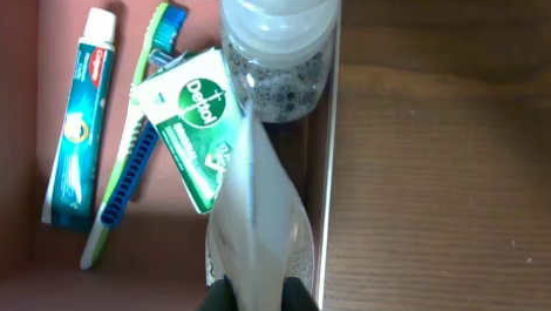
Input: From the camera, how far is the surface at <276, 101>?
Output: Looks like 161 millimetres.
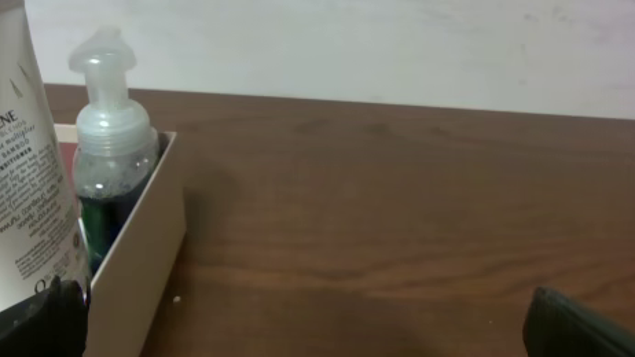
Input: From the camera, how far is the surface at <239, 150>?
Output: Looks like 489 millimetres.
